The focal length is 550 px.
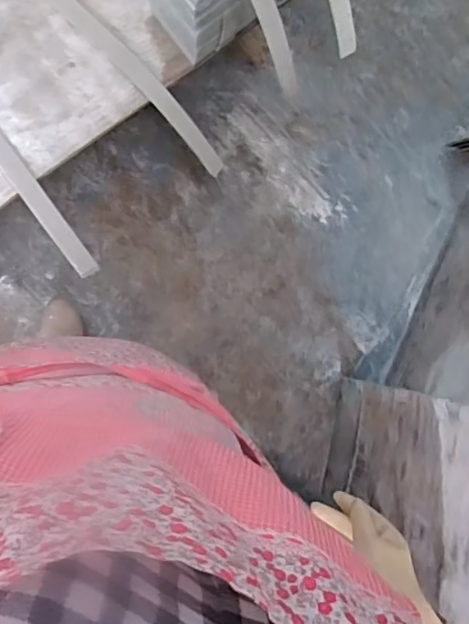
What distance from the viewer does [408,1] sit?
133.0 centimetres

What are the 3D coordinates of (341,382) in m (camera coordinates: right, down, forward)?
(0.241, 0.158, 1.273)

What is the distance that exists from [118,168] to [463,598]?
39.52 inches

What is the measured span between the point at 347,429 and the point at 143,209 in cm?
65.5

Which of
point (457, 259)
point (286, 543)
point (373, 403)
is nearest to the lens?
point (286, 543)

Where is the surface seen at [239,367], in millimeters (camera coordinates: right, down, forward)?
(11, 122, 1233)

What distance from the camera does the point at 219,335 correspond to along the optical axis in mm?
1225

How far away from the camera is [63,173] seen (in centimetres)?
117.2

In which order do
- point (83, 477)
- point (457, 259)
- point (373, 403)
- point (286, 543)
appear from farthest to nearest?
point (457, 259)
point (373, 403)
point (286, 543)
point (83, 477)

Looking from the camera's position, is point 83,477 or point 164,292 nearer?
point 83,477

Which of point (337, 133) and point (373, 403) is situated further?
point (337, 133)

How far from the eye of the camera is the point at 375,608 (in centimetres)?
22.6

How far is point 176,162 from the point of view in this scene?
121.4 centimetres

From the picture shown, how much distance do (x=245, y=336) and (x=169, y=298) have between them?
19.1cm

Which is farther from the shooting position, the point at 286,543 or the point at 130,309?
the point at 130,309

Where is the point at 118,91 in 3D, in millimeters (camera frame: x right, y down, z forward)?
(-206, -392, 947)

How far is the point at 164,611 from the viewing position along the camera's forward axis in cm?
18.2

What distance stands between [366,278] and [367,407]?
0.313 metres

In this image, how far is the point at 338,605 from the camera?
0.211 metres

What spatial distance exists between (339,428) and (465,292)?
15.44 inches

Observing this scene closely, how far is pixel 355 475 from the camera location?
3.762ft

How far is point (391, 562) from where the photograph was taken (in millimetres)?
536

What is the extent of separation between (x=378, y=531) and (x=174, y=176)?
87.2 centimetres
